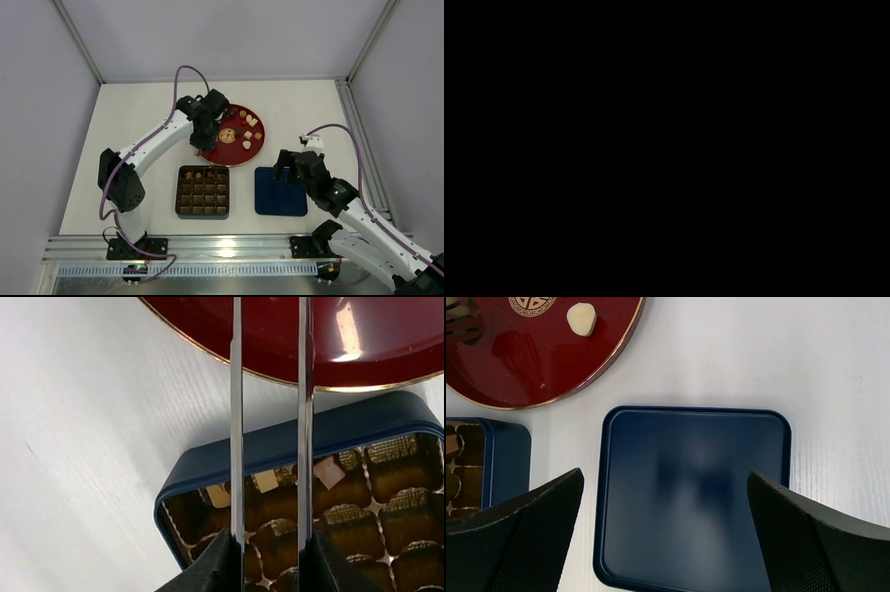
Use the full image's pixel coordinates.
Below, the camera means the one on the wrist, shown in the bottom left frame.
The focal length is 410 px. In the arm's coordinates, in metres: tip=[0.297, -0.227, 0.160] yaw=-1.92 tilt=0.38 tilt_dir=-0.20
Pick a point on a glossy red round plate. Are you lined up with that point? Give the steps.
Glossy red round plate: at (396, 308)
Where the gripper would land: (286, 411)
Error right in the image ≈ 0.063 m
Error up in the image ≈ 0.066 m
Image right, in the arm's axes = (cos(yaw), sin(yaw)) = (cos(-1.92), sin(-1.92)) = (-0.342, -0.940)
Image up, in the arm's axes = (-sin(yaw), cos(yaw)) = (0.940, -0.342)
Move = error right × image right + error up × image up = 0.063 × (-0.342, -0.940) + 0.066 × (0.940, -0.342) = (0.040, -0.082) m
New position = tip + move = (0.297, -0.227) + (0.040, -0.082) = (0.337, -0.309) m
Length of the move = √(0.040² + (-0.082)²) = 0.091 m
Lined up (within 0.02 m)? 0.091 ≥ 0.02, so no
